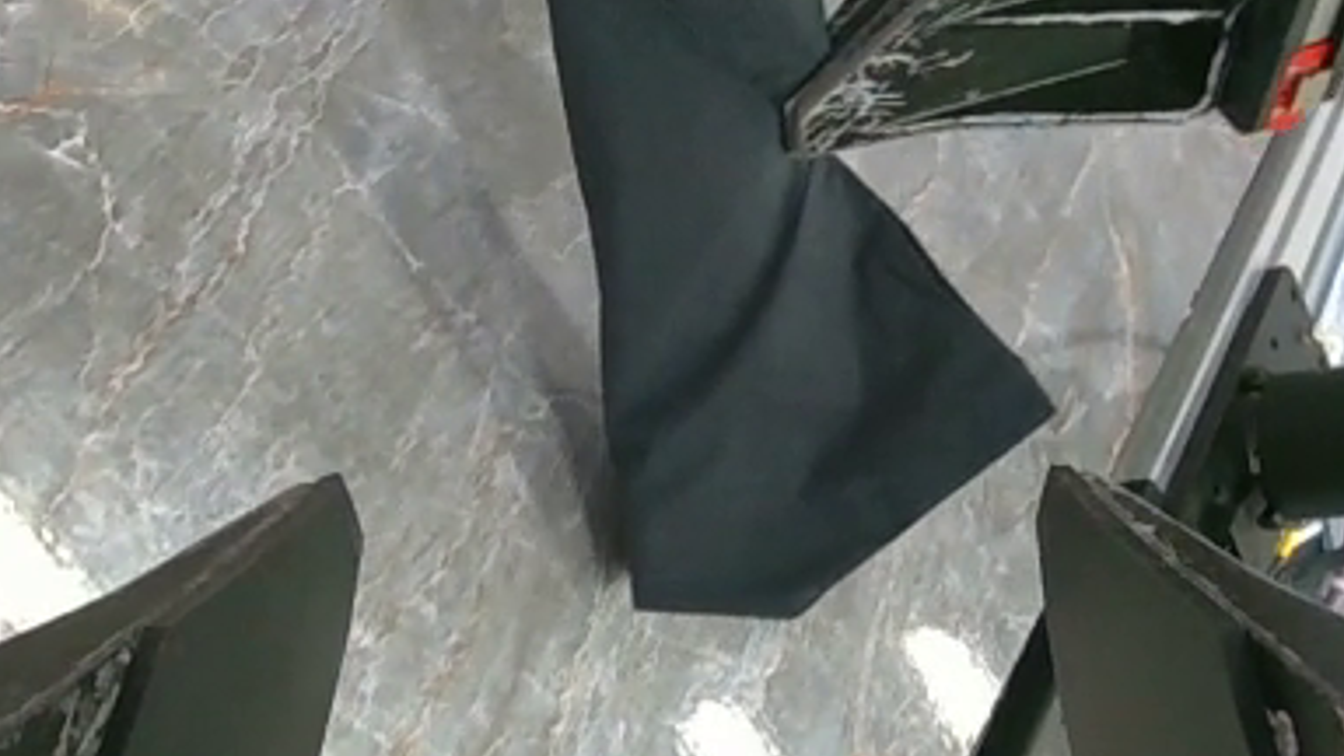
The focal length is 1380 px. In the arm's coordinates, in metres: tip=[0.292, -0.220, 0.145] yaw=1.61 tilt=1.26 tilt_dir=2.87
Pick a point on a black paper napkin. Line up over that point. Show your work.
Black paper napkin: at (803, 383)
Where the gripper would land: (161, 582)
Offset right in the picture ≈ 0.102 m
Offset up in the picture ≈ 0.042 m
Picture right, in the arm's axes = (cos(yaw), sin(yaw)) = (cos(1.61), sin(1.61)) = (-0.039, 0.999)
Picture up, in the arm's axes = (-sin(yaw), cos(yaw)) = (-0.999, -0.039)
Move = offset right × picture right + offset up × picture up = 0.102 × (-0.039, 0.999) + 0.042 × (-0.999, -0.039) = (-0.046, 0.100) m
New position = tip + move = (0.292, -0.220) + (-0.046, 0.100) = (0.246, -0.120) m
Distance to move = √((-0.046)² + 0.100²) = 0.110 m
Lined up before the move (within 0.02 m)? 0.110 ≥ 0.02, so no
